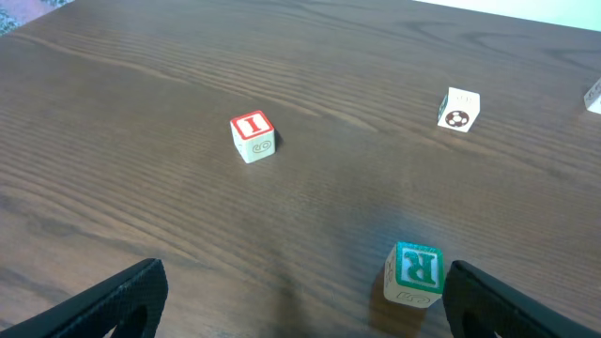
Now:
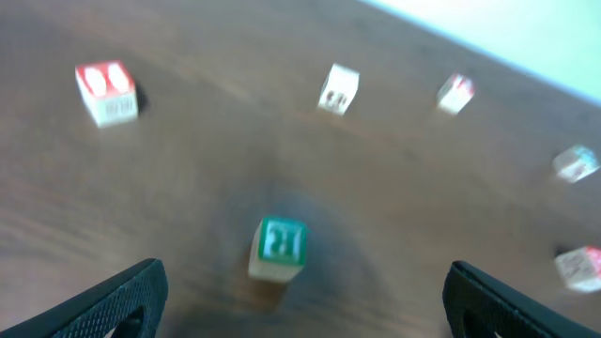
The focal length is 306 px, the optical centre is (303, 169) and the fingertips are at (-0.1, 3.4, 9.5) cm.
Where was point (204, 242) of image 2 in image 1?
[339, 265]
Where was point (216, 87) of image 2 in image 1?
[337, 122]
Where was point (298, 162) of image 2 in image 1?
[422, 187]
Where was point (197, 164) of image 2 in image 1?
[327, 193]
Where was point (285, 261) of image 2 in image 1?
[424, 287]
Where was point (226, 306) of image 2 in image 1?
[366, 328]
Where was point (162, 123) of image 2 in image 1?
[295, 158]
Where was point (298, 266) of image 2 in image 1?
[437, 292]
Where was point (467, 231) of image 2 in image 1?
out of view
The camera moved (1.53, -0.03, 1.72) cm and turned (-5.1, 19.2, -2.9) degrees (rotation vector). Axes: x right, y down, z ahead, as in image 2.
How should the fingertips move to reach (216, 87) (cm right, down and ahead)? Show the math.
Match in image 1: (337, 122)
Lens distortion: small
Corrected for the turn = (337, 122) rotated by (5.1, -19.2, 2.9) degrees = (236, 91)
Shift in x = 236 - 216 = 20 px
Pixels from centre = 236 - 303 = -67 px
Depth = (focal length * move right - pixels from centre * move ahead) / shift = (306 * 1.53 - (-67) * 1.72) / 20 = (468.18 - (-115.24)) / 20 = 583.42 / 20 = 29.2 cm
Right of the camera = (x - centre x) * depth / focal length = (216 - 303) * 29.2 / 306 = -8.3 cm
Down from the camera = (y - centre y) * depth / focal length = (87 - 169) * 29.2 / 306 = -7.8 cm
From the fingertips = (right, down, depth) - fingertips = (-8.3, -7.8, 29.2) - (-0.1, 3.4, 9.5) = (-8.2, -11.2, 19.7) cm
Between the fingers? no
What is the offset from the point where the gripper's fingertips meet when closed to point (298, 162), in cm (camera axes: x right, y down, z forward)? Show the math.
Match in image 1: (422, 187)
Lens distortion: small
Corrected for the turn = (422, 187) rotated by (5.1, -19.2, 2.9) degrees = (314, 162)
Shift in x = 314 - 298 = 16 px
Pixels from centre = 314 - 303 = 11 px
Depth = (focal length * move right - pixels from centre * move ahead) / shift = (306 * 1.53 - 11 * 1.72) / 16 = (468.18 - 18.92) / 16 = 449.26 / 16 = 28.1 cm
Right of the camera = (x - centre x) * depth / focal length = (298 - 303) * 28.1 / 306 = -0.5 cm
Down from the camera = (y - centre y) * depth / focal length = (162 - 169) * 28.1 / 306 = -0.6 cm
From the fingertips = (right, down, depth) - fingertips = (-0.5, -0.6, 28.1) - (-0.1, 3.4, 9.5) = (-0.4, -4.0, 18.6) cm
Between the fingers? no
